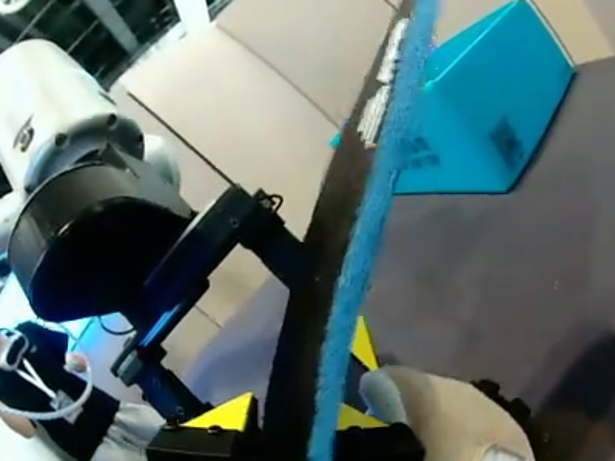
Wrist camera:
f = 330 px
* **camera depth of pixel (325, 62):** 171.2 cm
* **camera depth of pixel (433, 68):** 59.8 cm
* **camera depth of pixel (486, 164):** 30.6 cm
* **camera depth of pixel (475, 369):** 18.9 cm
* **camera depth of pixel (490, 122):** 29.2 cm
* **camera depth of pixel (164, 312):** 15.1 cm
